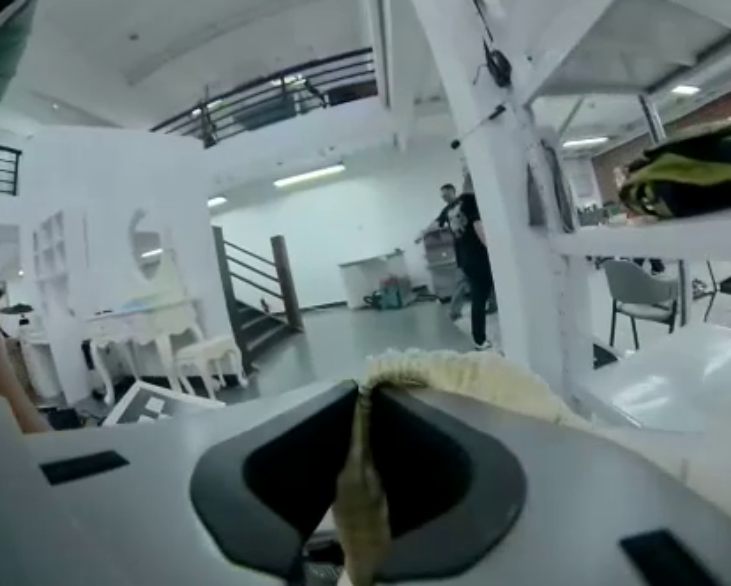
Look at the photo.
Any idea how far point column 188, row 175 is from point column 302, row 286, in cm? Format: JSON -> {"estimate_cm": 293.3}
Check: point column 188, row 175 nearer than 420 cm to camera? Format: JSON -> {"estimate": true}
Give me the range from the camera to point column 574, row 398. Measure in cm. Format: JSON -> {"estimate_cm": 69.5}
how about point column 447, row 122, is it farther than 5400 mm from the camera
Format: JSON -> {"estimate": false}
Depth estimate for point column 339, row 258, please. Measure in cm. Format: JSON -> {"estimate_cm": 448.8}
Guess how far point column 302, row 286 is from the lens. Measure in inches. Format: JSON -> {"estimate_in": 182.1}
